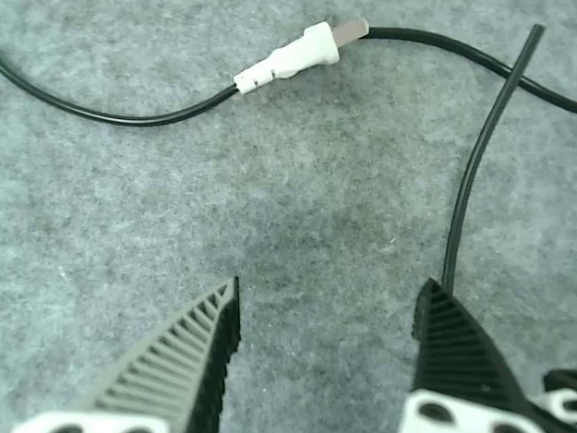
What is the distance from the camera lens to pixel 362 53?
0.138 metres

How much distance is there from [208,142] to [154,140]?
0.053ft

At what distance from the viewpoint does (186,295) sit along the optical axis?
128mm

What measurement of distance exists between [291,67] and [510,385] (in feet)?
0.329

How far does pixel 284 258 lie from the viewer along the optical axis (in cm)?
13.3

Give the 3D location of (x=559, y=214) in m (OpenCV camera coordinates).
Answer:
(0.097, -0.001, 0.153)

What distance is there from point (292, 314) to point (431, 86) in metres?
0.089

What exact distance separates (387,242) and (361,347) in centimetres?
3.6

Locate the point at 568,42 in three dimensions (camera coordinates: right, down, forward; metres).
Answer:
(0.098, -0.061, 0.148)

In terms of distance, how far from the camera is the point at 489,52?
0.144 meters

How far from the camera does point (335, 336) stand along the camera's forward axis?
0.453 ft

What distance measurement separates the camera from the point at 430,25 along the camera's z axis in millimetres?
141

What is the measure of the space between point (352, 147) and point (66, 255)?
95 mm

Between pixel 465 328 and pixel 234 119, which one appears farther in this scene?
pixel 234 119

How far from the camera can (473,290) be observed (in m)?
0.150

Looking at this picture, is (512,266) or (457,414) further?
(512,266)

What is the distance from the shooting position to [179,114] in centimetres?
12.7

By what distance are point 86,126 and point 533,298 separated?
162mm

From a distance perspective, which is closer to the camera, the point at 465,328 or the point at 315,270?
the point at 465,328

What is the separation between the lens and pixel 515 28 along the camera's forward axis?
0.475 ft

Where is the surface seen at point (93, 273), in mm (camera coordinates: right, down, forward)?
(-58, 17, 124)
